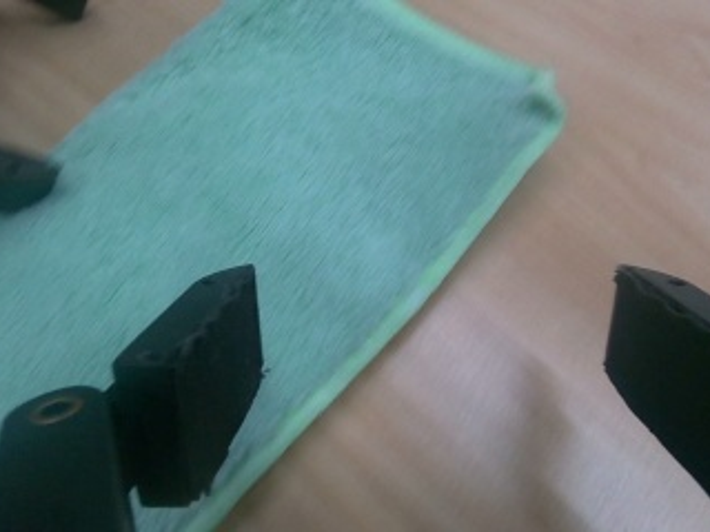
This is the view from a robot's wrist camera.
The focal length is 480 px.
**I want the one farther from the camera, the spot at pixel (693,493) or the spot at pixel (23,338). Use a full sentence.**
Measured from the camera, the farther of the spot at pixel (693,493) and the spot at pixel (23,338) is the spot at pixel (23,338).

**Does the gap between the lens and the spot at pixel (112,149) exceed 0.08 m?**
yes

**Looking at this photo, what's the depth of the spot at pixel (600,357), in meters? Use a full sentence.**
The z-distance from the camera to the spot at pixel (600,357) is 0.127 m.

**Does the spot at pixel (697,154) fall at a range of less than 0.062 m from the camera?**
no

**The spot at pixel (23,338) from the spot at pixel (225,360), distance, in meters? Use a full sentence.**
The spot at pixel (23,338) and the spot at pixel (225,360) sit about 0.095 m from each other.

**Compute the depth of the spot at pixel (353,346) in camera coordinates. (Unit: meters) Use a full sentence.**
Relative to the camera, the spot at pixel (353,346) sits at a depth of 0.134 m.

**Work out how far the spot at pixel (600,357) is from the spot at pixel (697,154). (Unit: meters) Use a full sentence.**
The spot at pixel (600,357) and the spot at pixel (697,154) are 0.082 m apart.

**Estimate the distance between the camera and the spot at pixel (225,360). (Unit: meters) Use a full sentence.**
From the viewpoint of this photo, the spot at pixel (225,360) is 0.080 m away.

